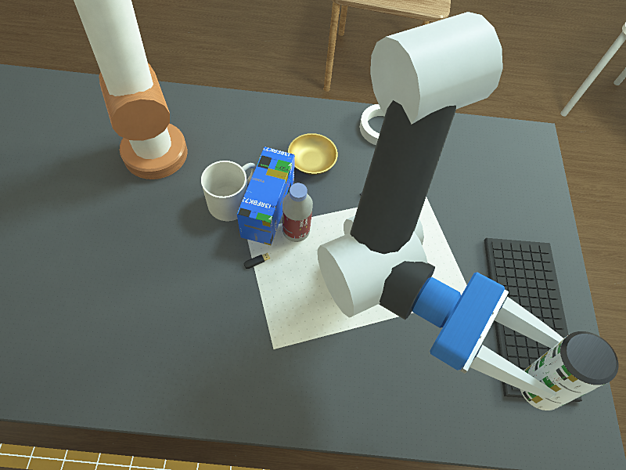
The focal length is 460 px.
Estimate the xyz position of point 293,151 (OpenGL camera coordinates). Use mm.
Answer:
(-41, 179, -989)

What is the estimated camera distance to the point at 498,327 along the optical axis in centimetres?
83.0

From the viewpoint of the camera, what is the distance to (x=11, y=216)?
0.891m

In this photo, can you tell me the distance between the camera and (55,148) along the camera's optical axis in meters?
0.971

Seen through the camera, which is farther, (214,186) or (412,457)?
(214,186)

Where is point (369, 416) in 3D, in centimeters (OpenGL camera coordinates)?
(9.4, -29.9, -75.9)

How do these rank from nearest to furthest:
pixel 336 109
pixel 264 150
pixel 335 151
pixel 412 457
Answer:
pixel 412 457 → pixel 264 150 → pixel 335 151 → pixel 336 109

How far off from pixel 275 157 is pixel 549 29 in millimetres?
2156

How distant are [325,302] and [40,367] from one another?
0.492m

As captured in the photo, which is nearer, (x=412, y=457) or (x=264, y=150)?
(x=412, y=457)

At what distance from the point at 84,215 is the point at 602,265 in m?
1.755

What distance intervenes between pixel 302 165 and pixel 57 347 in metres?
0.570

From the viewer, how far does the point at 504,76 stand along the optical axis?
2.175m

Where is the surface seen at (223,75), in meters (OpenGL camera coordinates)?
(-0.404, 0.717, -2.070)

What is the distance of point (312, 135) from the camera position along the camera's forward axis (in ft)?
3.269

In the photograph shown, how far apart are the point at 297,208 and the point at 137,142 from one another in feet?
1.141

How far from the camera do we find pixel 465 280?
88.5 centimetres

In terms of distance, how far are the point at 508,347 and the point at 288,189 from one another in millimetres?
501

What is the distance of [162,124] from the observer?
0.841m

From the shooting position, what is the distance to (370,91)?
207.9 centimetres

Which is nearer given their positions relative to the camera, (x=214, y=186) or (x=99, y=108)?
(x=214, y=186)

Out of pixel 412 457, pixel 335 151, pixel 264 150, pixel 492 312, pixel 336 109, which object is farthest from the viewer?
pixel 336 109

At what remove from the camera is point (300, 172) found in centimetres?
97.9
